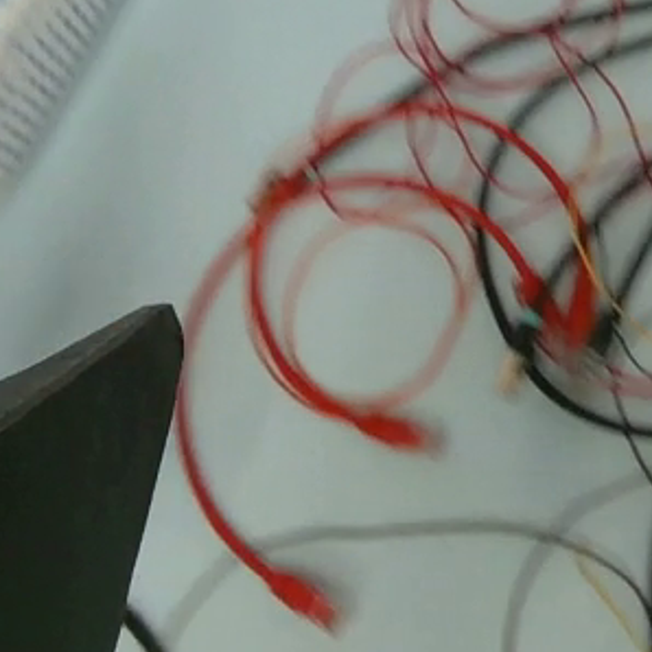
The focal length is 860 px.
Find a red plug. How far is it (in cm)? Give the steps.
Pixel: (300, 596)
Edge pixels: (272, 576), (337, 620)
Apparent size = √((337 − 272)² + (620 − 576)²) = 78 px
Physical size ≈ 3.8 cm
Distance from the camera = focal length × physical size / apparent size = 860 × 3.8 / 78 = 41.9 cm
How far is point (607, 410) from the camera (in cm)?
40.2
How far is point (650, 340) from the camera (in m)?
0.408
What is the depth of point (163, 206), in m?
0.520
